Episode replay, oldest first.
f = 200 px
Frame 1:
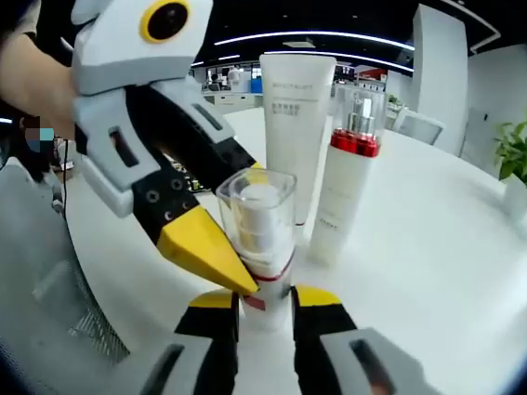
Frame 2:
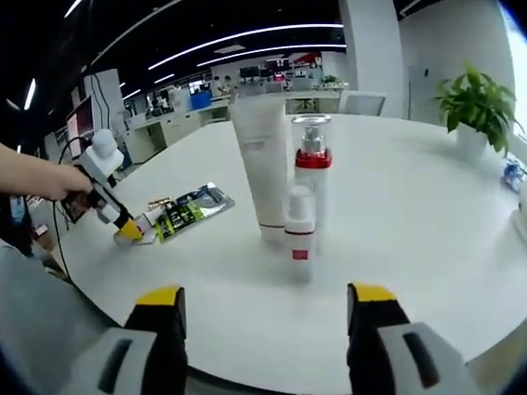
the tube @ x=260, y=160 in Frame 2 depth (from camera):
210 millimetres
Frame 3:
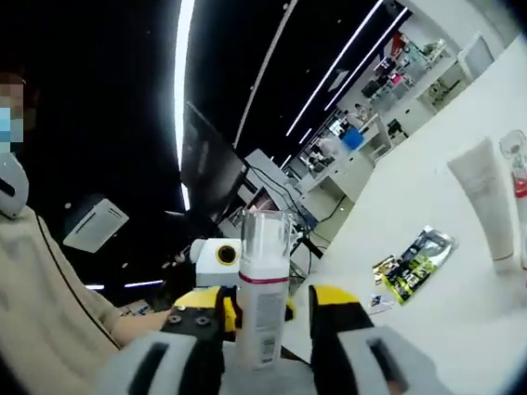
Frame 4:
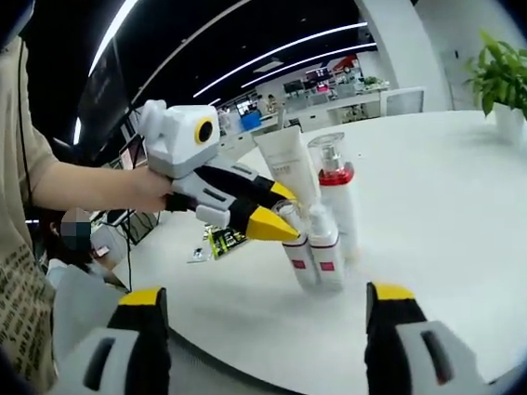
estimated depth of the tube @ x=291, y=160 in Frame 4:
222 millimetres
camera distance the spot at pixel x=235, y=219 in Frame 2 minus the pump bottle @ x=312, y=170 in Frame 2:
142 millimetres
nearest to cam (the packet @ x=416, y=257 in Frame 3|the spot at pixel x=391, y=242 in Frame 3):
the packet @ x=416, y=257 in Frame 3
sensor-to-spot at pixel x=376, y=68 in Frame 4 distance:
3808 millimetres
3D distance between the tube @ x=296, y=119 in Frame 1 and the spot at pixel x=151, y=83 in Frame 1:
110 millimetres
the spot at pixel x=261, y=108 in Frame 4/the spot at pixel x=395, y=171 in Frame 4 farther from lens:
the spot at pixel x=261, y=108 in Frame 4
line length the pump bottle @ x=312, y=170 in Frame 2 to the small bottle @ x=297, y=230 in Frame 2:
64 millimetres
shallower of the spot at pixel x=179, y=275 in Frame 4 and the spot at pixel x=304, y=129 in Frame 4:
the spot at pixel x=179, y=275 in Frame 4
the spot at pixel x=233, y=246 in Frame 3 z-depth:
240 millimetres
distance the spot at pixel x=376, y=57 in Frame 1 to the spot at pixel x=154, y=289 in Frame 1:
6168 millimetres
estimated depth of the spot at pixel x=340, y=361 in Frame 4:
129 millimetres
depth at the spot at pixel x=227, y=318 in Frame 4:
230 millimetres
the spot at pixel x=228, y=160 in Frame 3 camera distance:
656 millimetres
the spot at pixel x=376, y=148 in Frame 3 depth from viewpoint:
2407 millimetres
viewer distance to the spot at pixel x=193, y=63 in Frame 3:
1873 millimetres
